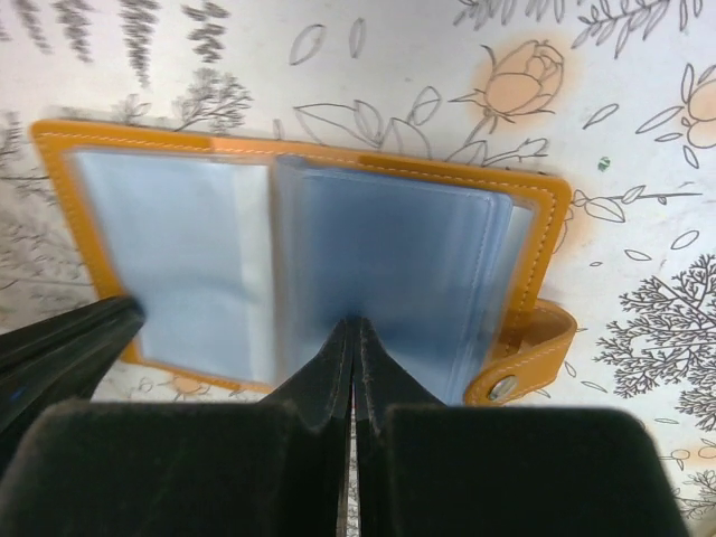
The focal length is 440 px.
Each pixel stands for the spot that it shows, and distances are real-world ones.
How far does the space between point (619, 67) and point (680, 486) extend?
16.5 cm

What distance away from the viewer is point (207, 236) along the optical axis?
148 mm

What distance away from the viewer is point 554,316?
13.8cm

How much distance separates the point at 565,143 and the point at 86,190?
0.150 m

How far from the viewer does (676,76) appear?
0.103 m

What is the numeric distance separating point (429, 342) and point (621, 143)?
8.1 cm

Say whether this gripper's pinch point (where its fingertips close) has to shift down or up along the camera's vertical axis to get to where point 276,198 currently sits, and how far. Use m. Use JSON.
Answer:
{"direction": "up", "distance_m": 0.043}

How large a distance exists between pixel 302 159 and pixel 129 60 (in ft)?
0.184

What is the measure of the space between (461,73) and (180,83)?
7.8cm

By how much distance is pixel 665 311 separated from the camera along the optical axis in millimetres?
135

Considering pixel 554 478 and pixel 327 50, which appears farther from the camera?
pixel 327 50

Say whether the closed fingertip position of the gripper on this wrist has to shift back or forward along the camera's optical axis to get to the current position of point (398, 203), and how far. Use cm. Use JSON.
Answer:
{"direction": "back", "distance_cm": 2.1}

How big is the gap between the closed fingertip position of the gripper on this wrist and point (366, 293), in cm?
1.5

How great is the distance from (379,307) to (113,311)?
98mm

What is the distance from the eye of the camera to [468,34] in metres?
0.106

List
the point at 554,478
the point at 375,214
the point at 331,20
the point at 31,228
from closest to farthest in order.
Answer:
the point at 554,478 < the point at 331,20 < the point at 375,214 < the point at 31,228

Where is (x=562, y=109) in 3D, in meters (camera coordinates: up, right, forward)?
(0.042, 0.052, 0.111)

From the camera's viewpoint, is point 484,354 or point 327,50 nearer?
point 327,50

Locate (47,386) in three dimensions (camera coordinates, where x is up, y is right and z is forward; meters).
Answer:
(-0.035, -0.096, 0.134)

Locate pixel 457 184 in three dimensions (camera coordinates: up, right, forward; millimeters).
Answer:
(25, 28, 124)

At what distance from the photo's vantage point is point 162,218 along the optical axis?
147 mm

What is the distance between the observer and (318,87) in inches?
4.67

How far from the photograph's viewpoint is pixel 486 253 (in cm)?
13.0

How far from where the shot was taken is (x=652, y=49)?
101 mm

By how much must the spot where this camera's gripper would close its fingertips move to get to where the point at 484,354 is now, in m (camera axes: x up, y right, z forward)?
(-0.008, 0.045, 0.001)

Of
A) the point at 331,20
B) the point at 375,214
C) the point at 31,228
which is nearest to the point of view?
the point at 331,20
